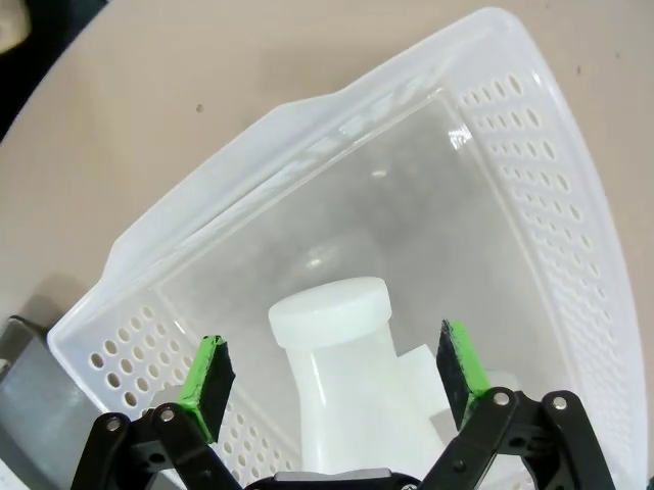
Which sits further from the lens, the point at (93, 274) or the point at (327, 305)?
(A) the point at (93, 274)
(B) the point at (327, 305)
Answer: A
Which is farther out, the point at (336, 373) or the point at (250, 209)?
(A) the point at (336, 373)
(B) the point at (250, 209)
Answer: B
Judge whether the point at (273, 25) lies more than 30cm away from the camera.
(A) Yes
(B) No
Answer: B
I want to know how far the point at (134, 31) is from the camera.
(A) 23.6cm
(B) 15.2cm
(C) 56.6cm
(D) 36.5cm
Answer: B
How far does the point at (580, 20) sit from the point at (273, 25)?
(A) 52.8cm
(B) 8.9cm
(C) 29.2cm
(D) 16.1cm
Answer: D
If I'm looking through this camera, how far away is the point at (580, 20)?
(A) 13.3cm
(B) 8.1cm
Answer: A
